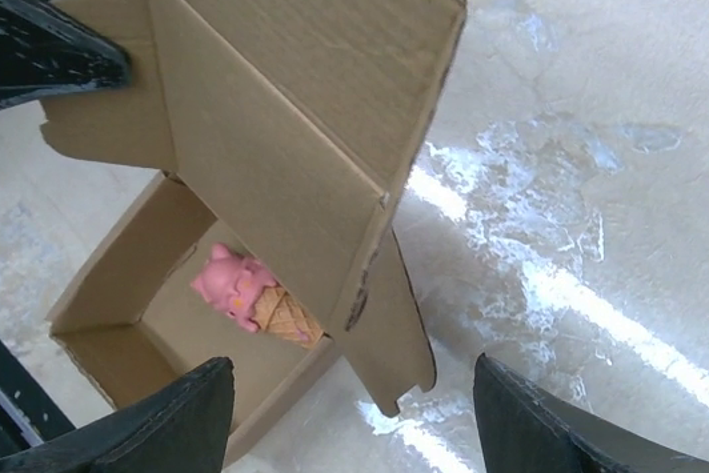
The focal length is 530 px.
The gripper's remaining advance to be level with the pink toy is 9.5 cm.
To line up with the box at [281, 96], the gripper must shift left.
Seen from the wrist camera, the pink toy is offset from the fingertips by 6.0 cm to the left.
